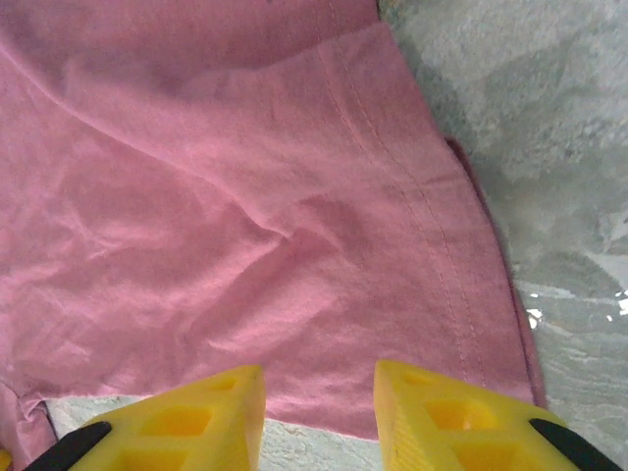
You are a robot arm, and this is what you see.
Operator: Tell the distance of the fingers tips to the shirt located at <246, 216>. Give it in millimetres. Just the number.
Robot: 91
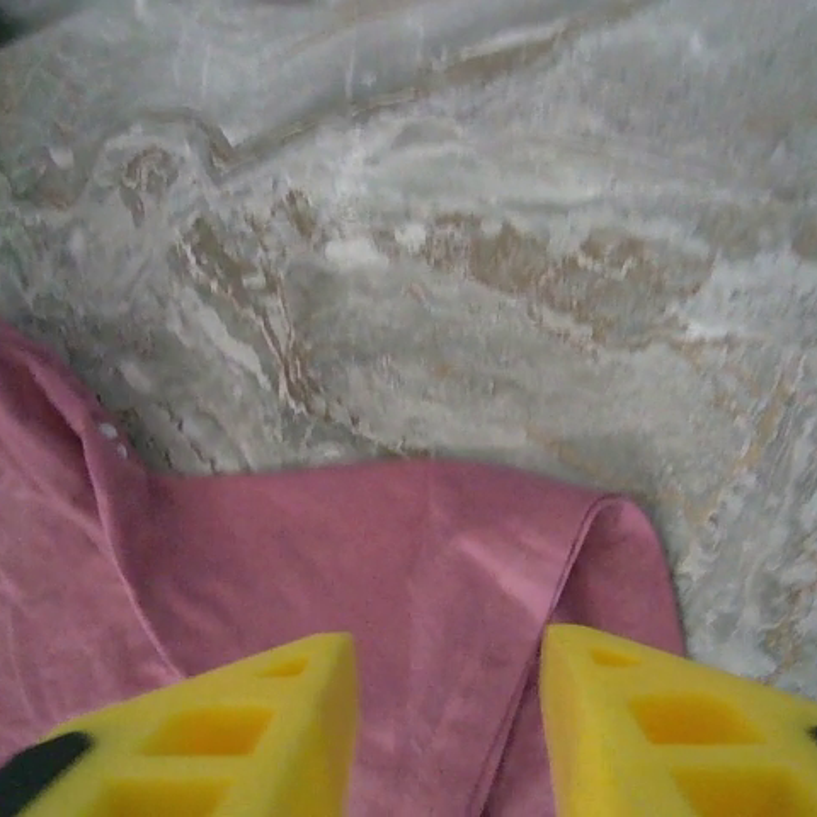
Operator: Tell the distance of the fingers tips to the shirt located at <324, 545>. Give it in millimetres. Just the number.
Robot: 210
